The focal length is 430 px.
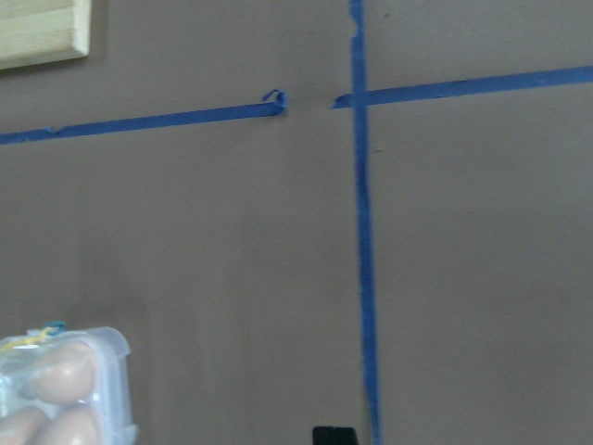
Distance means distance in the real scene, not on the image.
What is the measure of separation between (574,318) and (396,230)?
0.116 metres

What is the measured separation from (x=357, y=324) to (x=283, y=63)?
195 millimetres

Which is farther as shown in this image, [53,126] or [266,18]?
[53,126]

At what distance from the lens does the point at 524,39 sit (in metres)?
0.273

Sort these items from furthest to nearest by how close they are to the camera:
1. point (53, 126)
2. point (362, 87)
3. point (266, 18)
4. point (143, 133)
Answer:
1. point (53, 126)
2. point (143, 133)
3. point (266, 18)
4. point (362, 87)

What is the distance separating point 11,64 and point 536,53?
1.390 feet

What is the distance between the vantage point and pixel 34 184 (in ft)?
1.222

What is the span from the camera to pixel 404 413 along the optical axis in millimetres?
276

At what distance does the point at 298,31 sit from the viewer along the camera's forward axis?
12.43 inches

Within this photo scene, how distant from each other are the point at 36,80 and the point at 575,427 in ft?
1.589

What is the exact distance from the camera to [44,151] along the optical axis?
1.220 feet

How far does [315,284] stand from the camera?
299mm

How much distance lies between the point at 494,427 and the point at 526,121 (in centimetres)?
19.1

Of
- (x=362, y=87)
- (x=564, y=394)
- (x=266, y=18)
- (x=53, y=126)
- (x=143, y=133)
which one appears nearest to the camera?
(x=564, y=394)

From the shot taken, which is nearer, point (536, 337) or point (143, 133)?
point (536, 337)

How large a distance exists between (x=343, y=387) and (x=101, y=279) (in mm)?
209

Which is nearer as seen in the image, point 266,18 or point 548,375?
point 548,375

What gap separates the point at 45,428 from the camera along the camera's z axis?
0.284m

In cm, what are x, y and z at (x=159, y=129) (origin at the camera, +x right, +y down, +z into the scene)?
(-11.0, -7.3, 34.2)

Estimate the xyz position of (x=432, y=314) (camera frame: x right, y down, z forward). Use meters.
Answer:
(0.087, 0.060, 0.276)

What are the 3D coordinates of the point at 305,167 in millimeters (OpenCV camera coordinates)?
(5, -39, 307)

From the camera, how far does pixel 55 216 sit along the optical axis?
36.4 centimetres

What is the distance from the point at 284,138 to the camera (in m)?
0.312
